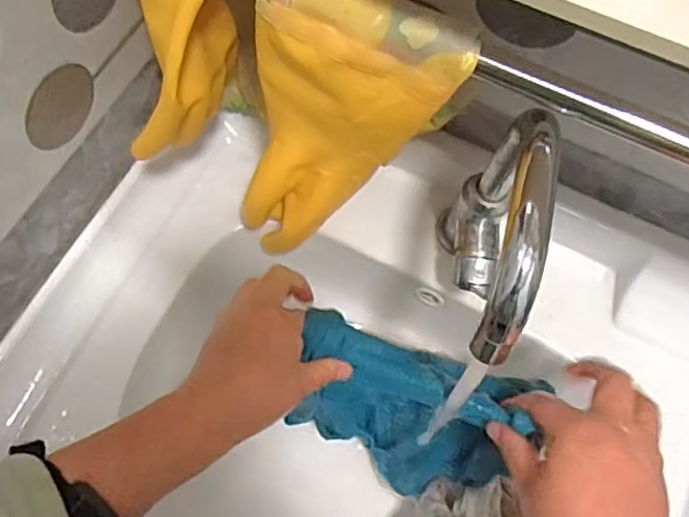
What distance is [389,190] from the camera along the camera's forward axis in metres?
0.619

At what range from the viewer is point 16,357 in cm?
52.5

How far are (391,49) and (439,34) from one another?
0.101ft

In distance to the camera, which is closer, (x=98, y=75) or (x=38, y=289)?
(x=98, y=75)

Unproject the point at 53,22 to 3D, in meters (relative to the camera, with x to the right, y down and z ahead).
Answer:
(-0.200, -0.163, 0.399)

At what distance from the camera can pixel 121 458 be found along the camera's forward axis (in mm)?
365

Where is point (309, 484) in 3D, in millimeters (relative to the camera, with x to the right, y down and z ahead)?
(-37, 229, 636)

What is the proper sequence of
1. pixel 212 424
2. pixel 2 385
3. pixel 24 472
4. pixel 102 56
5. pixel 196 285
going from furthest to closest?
pixel 196 285 > pixel 2 385 > pixel 102 56 > pixel 212 424 > pixel 24 472

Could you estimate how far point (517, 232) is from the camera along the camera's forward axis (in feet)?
1.139

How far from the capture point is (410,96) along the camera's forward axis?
38.0cm

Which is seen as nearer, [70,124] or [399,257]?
[70,124]

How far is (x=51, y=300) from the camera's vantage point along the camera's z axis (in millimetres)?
540

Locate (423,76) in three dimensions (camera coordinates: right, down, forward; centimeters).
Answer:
(4.7, -10.9, 36.4)

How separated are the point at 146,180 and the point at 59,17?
0.694ft

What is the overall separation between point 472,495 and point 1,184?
0.454 meters

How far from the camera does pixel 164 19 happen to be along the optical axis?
1.279 ft

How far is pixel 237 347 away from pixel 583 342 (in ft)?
1.110

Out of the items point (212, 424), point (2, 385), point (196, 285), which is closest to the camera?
point (212, 424)

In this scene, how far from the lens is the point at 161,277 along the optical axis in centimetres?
58.2

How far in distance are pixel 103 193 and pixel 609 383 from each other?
0.453 metres

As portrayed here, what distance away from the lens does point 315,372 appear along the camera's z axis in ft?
1.479

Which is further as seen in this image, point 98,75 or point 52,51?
point 98,75

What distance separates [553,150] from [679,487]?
345mm
